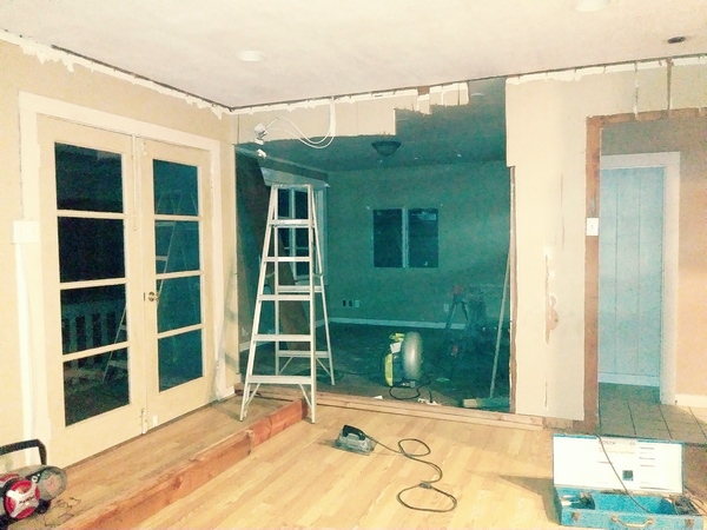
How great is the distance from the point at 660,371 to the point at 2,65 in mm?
4991

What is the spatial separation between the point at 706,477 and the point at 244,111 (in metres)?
4.03

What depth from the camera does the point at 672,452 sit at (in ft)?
8.18

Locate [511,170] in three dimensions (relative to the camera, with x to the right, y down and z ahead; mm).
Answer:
(1114, -667, 3592)

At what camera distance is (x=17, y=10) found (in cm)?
239

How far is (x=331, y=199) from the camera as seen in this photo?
8.23 meters

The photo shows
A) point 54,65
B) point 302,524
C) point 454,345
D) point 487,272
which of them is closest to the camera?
point 302,524

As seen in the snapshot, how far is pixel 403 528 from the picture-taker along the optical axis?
236cm

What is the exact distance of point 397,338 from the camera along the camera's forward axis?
15.8 feet

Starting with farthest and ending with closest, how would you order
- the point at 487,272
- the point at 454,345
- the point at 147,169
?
the point at 487,272, the point at 454,345, the point at 147,169

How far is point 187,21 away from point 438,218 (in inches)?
219

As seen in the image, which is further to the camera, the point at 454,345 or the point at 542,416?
the point at 454,345

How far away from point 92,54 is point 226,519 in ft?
8.81

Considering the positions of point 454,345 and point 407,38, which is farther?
point 454,345

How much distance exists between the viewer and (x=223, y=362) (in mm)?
4207

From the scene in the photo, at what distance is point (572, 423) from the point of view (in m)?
3.47

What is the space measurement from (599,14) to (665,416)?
2962 millimetres

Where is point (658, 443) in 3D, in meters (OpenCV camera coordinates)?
(1.50, 0.88, 2.51)

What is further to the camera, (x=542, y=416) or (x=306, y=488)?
(x=542, y=416)

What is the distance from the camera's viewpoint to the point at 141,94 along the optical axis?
343cm

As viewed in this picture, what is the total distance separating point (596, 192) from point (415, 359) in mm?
2036

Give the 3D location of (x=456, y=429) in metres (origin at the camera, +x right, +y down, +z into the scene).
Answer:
(0.72, 1.15, 3.58)

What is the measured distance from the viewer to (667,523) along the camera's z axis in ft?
7.38
